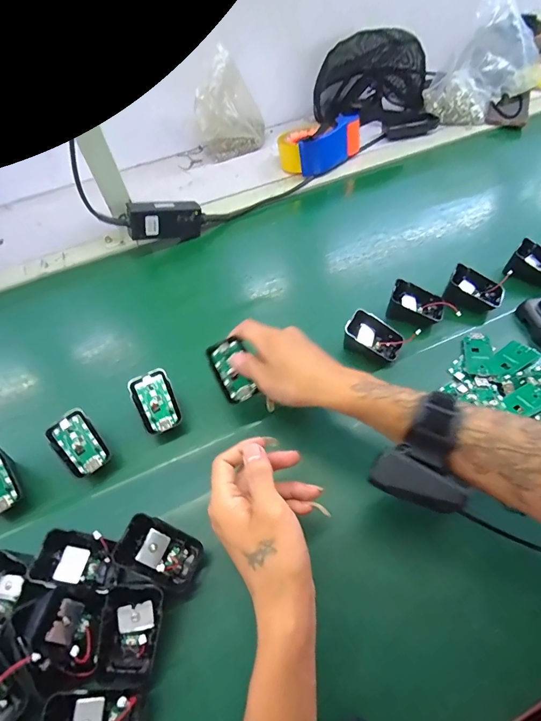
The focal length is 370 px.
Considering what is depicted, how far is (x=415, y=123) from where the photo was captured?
30.97 inches

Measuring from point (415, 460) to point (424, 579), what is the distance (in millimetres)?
156

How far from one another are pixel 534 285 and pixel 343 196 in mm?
434

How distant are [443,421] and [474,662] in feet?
0.745

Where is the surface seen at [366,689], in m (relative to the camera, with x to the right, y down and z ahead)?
(0.086, 0.293, 0.328)

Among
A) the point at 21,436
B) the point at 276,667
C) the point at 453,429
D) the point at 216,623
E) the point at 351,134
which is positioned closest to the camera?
the point at 276,667

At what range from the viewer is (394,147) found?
0.730 meters

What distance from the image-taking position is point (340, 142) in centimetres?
69.1

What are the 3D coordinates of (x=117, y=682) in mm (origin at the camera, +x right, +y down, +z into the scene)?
(-117, 246, 282)

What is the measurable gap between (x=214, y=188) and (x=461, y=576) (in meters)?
0.720

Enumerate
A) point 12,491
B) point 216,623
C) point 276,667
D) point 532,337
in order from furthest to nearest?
1. point 532,337
2. point 12,491
3. point 216,623
4. point 276,667

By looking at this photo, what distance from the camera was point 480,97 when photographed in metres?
0.749

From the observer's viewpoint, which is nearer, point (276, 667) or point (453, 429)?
point (276, 667)

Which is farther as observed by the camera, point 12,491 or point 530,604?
point 12,491

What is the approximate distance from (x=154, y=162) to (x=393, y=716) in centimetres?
96.8

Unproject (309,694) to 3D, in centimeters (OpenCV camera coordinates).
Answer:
(2.6, 22.3, 24.6)

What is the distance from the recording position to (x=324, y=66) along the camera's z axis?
2.491ft

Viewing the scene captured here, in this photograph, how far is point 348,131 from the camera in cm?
68.1

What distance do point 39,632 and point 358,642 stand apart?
10.69 inches

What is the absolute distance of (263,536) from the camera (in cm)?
25.7

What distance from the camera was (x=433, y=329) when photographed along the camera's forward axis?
18.40 inches

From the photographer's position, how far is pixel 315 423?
1.357 feet

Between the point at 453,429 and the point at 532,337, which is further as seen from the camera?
the point at 532,337
